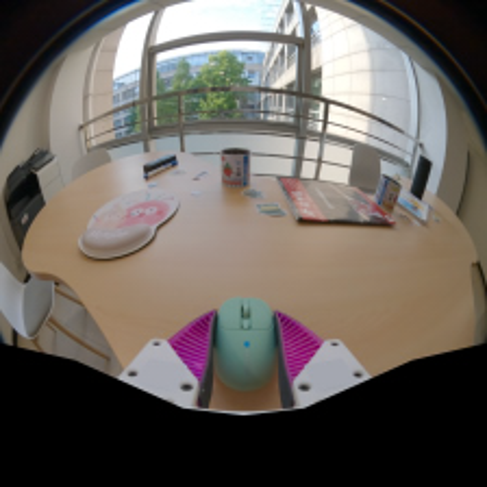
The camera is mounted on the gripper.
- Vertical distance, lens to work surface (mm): 195
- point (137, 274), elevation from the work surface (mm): 0
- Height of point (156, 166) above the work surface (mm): 22
